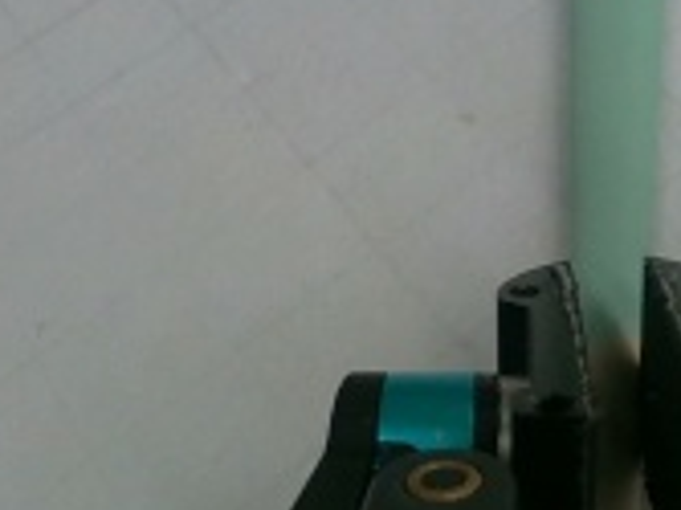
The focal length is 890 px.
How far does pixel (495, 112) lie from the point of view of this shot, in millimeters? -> 135
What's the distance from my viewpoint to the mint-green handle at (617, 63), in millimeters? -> 130
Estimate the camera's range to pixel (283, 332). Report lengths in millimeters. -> 128
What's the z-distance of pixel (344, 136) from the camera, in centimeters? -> 14.1
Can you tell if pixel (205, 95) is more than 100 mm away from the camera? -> Yes.
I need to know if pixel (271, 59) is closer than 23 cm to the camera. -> Yes.
